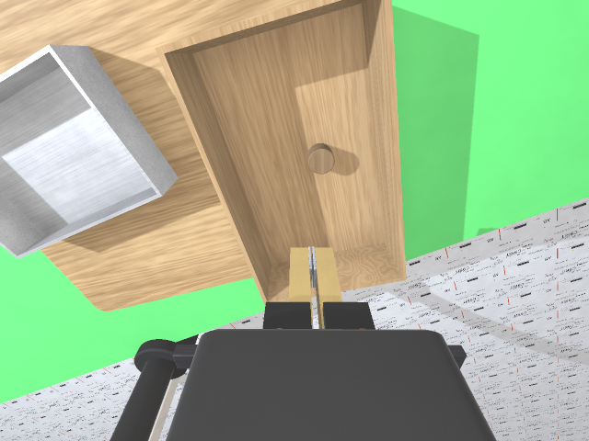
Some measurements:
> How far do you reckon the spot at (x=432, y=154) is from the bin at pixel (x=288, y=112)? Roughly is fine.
17 cm
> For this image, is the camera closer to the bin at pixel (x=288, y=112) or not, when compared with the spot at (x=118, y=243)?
yes
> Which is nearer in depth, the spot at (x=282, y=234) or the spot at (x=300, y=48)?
the spot at (x=300, y=48)
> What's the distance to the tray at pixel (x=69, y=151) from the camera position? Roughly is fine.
31 cm
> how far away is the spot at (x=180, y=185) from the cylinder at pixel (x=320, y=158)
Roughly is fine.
17 cm
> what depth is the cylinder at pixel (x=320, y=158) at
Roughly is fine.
29 cm
